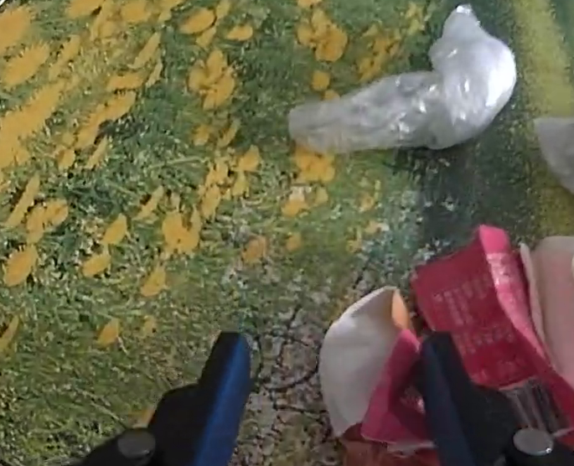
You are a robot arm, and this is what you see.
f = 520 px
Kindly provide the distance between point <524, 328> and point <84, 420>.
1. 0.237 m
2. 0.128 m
2. 0.128 m
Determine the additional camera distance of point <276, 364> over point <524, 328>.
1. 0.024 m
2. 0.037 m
1. 0.024 m
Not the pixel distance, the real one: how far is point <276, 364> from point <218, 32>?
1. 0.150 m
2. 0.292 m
1. 0.150 m
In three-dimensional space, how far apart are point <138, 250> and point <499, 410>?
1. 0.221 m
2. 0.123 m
2. 0.123 m
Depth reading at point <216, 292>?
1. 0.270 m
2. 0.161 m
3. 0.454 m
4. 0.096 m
2. 0.161 m
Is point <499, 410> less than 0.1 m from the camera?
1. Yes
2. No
1. Yes
